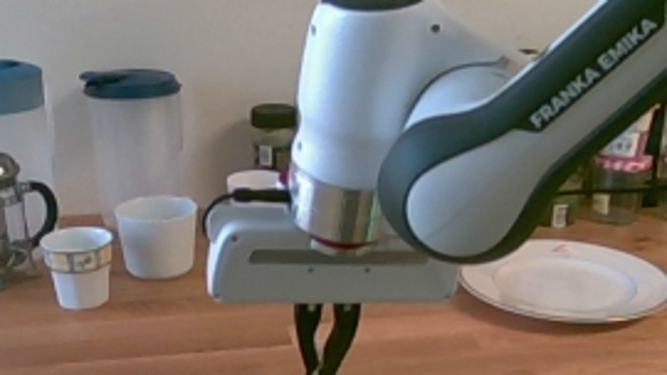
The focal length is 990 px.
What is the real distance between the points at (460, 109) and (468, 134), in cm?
3.4
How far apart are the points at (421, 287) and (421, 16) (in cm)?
23.4
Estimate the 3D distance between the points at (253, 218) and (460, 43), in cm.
20.1
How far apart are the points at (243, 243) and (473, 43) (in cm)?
22.2
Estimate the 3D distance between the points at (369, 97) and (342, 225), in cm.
10.3
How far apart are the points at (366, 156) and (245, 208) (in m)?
0.110
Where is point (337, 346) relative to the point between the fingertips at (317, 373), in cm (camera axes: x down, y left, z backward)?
-2.5, -1.7, 3.3
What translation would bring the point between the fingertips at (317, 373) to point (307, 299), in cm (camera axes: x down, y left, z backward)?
-6.3, 0.8, 7.8
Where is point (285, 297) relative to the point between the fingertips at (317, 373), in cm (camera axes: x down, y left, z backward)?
-6.5, 2.6, 8.3
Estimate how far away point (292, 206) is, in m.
0.736
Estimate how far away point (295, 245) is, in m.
0.757
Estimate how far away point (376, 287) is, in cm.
79.3
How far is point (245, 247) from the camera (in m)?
0.753
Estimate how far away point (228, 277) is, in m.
0.769
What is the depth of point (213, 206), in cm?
74.3
